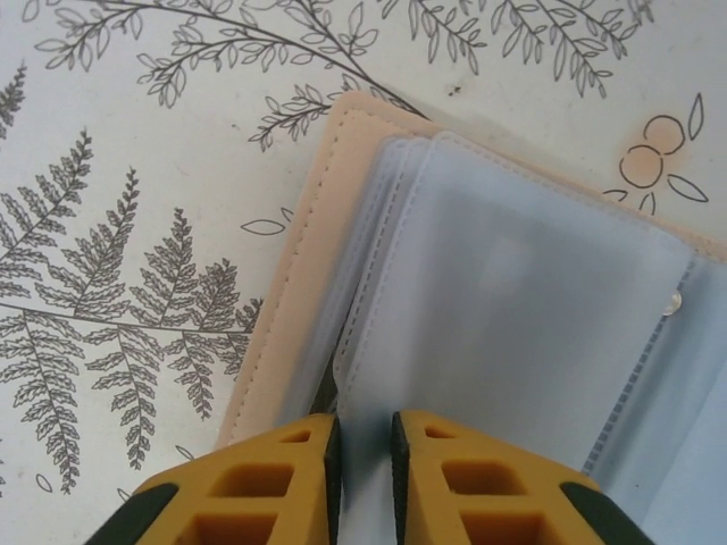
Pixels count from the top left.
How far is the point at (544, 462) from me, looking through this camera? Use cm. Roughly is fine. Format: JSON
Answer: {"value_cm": 7}
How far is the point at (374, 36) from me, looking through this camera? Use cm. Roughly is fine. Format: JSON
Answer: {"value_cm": 9}
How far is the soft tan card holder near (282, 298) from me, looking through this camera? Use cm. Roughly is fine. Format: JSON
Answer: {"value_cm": 10}
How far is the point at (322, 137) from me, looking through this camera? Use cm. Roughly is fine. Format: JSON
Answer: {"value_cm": 10}
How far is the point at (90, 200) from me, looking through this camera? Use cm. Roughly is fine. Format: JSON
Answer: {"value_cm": 10}
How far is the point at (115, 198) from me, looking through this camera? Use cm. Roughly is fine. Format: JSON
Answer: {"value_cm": 10}
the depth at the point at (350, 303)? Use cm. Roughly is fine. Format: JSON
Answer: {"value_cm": 10}
